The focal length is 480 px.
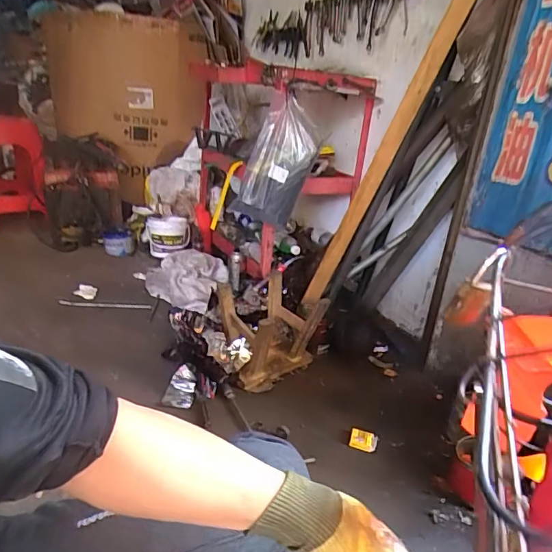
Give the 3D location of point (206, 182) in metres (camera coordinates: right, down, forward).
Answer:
(-0.304, -0.410, 2.111)

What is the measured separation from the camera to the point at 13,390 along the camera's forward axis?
32.0cm

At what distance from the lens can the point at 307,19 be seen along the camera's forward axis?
1.88 meters

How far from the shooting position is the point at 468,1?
1.02 m

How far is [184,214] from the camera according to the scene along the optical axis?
2034 millimetres

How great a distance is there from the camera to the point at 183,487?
373 mm

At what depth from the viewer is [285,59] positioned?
6.566 ft

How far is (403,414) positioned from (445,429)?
108mm

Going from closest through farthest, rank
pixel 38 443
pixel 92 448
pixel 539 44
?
pixel 38 443 → pixel 92 448 → pixel 539 44

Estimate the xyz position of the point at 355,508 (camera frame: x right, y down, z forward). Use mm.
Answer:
(66, 192, 387)

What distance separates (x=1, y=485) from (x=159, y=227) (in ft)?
5.74

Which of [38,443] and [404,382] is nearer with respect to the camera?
[38,443]

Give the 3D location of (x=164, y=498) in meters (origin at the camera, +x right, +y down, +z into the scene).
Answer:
(-0.089, 0.178, 0.379)

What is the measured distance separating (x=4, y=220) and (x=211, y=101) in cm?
107.8

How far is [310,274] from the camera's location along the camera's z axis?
1.58m

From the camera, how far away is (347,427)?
3.707ft

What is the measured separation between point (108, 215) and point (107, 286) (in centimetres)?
46.3

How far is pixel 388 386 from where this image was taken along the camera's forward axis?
1.29m

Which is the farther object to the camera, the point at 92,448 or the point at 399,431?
the point at 399,431

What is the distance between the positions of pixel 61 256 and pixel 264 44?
126.3 centimetres

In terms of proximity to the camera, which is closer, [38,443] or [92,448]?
[38,443]

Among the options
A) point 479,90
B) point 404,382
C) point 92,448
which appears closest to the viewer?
point 92,448

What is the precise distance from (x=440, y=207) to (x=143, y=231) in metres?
1.25
